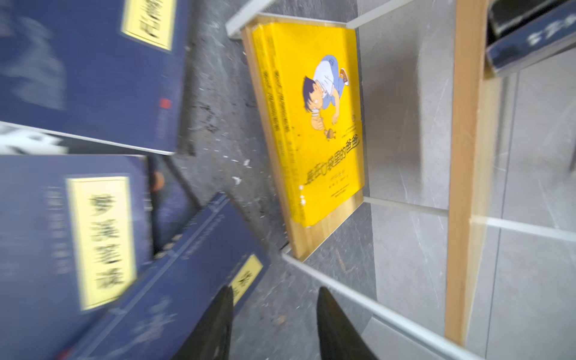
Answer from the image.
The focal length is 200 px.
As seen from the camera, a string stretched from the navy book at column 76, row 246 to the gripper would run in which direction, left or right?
right

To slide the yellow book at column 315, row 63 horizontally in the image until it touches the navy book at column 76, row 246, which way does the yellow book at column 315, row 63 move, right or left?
left

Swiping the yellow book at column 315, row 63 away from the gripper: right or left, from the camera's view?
right

